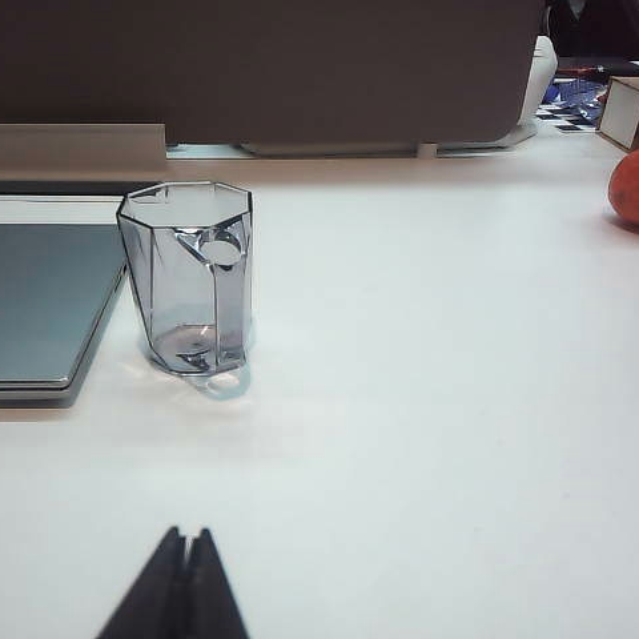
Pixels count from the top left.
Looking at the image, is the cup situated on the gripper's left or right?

left

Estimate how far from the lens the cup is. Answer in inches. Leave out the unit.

13.0

